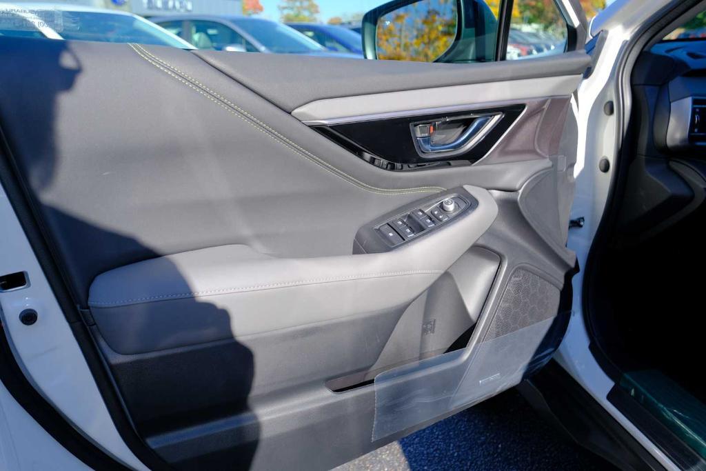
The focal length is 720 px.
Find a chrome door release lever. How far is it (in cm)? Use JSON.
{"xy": [456, 143], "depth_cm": 121.4}
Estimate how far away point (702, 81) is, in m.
1.298
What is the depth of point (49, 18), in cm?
103.1
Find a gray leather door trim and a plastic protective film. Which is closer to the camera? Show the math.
Gray leather door trim: at (269, 288), depth ≈ 105.5 cm
Plastic protective film: at (471, 362), depth ≈ 124.3 cm
Comparison: 105.5 < 124.3
Answer: gray leather door trim
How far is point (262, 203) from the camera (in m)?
1.104
